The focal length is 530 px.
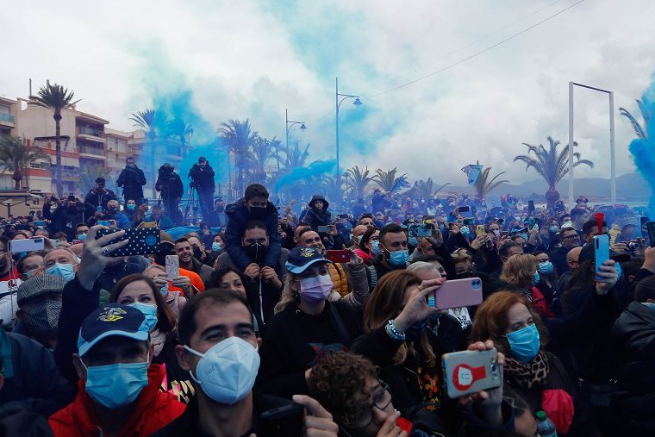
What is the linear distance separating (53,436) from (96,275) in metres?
1.35

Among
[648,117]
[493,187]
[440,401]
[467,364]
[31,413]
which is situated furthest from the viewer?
[493,187]

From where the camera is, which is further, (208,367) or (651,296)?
(651,296)

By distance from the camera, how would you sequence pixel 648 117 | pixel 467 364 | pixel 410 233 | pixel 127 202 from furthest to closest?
pixel 127 202, pixel 648 117, pixel 410 233, pixel 467 364

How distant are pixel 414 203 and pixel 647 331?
28.9 metres

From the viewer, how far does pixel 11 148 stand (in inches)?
1897

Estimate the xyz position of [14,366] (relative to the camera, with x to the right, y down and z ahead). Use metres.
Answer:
(-1.65, 0.78, 2.88)

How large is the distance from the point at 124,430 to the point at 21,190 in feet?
82.2

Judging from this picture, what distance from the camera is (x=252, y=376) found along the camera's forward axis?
2.19 meters

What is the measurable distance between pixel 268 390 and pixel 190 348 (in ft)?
2.37

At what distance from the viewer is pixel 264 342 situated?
350cm

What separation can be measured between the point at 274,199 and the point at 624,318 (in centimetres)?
3032

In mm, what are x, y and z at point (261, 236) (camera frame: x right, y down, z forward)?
(-742, 206, 6046)

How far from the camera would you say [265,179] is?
37.4 m

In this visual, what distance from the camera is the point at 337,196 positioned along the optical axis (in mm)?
35355

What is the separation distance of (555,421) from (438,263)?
2.44 meters

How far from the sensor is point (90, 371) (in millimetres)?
2419

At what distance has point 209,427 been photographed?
2156 mm

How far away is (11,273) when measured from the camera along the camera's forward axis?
5.84 m

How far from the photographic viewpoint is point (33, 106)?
73.7m

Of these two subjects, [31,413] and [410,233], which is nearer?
[31,413]

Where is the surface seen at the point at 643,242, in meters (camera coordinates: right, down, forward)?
(4.21, 0.32, 6.84)

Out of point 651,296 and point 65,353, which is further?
point 651,296
